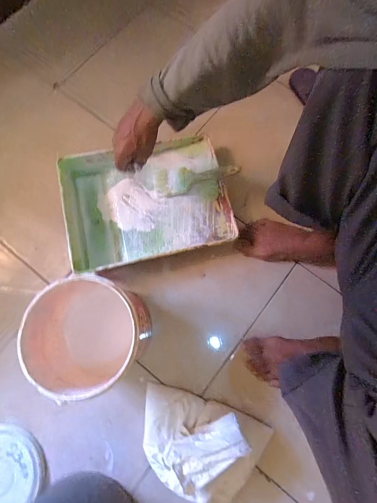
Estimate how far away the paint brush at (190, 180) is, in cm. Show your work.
Edges: (155, 182), (240, 170)
Real size parallel to the image plane ≈ 19.4 cm
Apparent size = sqrt((240 - 155)^2 + (182 - 170)^2) = 86 px
Focal length ≈ 260 px
Distance = focal length * real size / apparent size = 260 * 19.4 / 86 = 58.7 cm
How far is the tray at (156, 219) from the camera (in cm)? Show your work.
Edges: (63, 217), (225, 189)
Real size parallel to the image plane ≈ 38.3 cm
Apparent size = sqrt((225 - 63)^2 + (217 - 189)^2) = 164 px
Distance = focal length * real size / apparent size = 260 * 38.3 / 164 = 60.7 cm
